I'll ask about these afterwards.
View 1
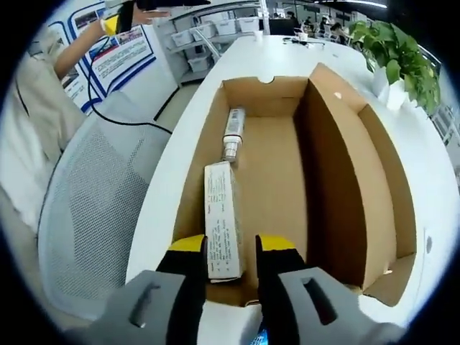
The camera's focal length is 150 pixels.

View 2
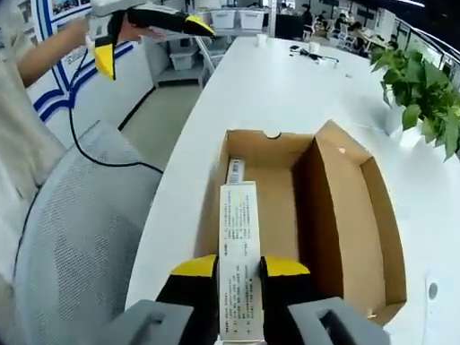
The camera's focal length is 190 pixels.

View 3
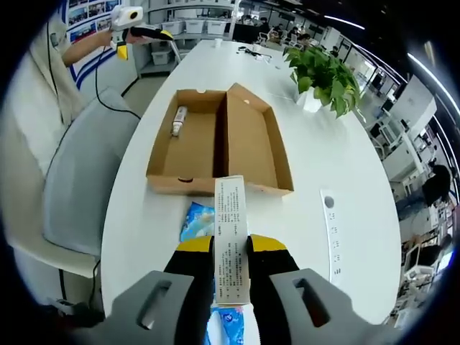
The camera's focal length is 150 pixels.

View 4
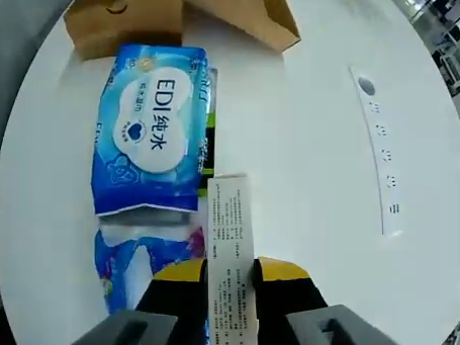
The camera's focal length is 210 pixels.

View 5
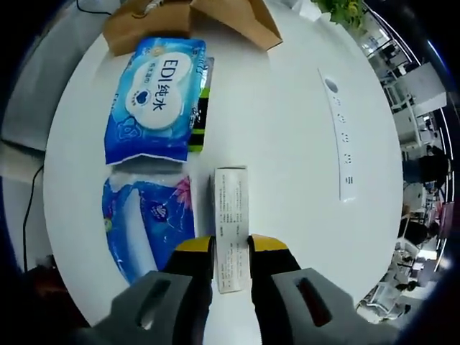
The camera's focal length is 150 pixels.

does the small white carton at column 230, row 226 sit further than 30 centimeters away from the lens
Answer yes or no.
no
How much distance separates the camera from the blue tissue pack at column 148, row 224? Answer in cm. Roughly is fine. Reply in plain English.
Its depth is about 11 centimeters.
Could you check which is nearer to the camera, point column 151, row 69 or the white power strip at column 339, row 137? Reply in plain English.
Looks like point column 151, row 69.
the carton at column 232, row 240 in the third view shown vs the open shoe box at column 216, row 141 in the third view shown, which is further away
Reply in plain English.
The open shoe box is farther.
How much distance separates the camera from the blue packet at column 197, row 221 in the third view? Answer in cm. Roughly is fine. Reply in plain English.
I'd say 27 centimeters.
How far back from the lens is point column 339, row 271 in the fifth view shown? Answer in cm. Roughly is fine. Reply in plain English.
I'd estimate 21 centimeters.
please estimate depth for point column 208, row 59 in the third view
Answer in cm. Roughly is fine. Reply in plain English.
It's roughly 77 centimeters from the lens.
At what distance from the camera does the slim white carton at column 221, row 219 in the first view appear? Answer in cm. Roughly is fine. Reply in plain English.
Somewhere near 13 centimeters.
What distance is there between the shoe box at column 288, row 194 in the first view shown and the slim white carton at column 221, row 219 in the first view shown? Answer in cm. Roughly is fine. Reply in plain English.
I'd say 11 centimeters.
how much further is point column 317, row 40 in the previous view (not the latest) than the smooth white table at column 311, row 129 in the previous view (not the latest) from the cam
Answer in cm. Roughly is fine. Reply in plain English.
Point column 317, row 40 in the previous view (not the latest) sits 5 centimeters further back.
